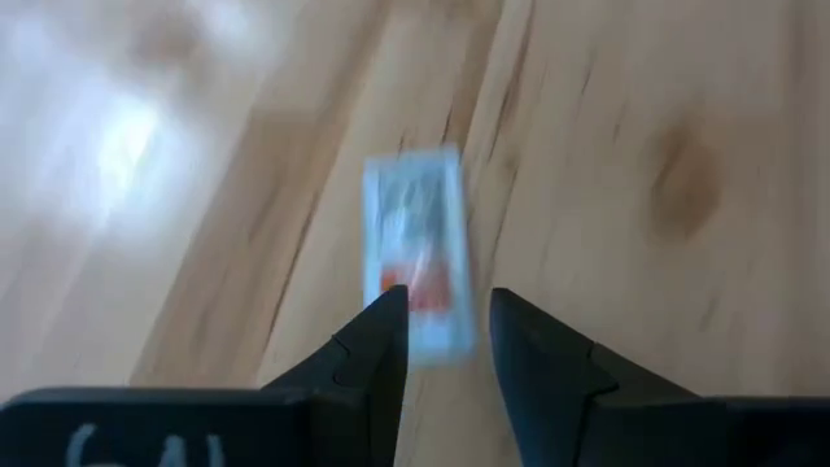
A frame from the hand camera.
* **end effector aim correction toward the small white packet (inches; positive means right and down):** [-0.4, -0.2]
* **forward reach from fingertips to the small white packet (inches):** 0.8
